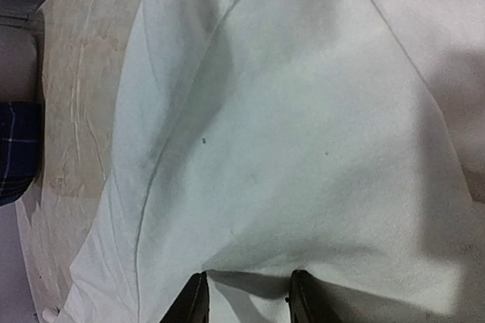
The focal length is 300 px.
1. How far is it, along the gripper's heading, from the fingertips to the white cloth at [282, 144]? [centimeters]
approximately 2.6cm
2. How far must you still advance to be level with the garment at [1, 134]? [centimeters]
approximately 16.5cm
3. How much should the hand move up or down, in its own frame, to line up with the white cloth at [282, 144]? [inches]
up 1.6in
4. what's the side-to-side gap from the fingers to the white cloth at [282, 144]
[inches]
right 0.4in
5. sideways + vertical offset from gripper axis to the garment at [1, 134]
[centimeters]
left 26.3cm / down 2.1cm
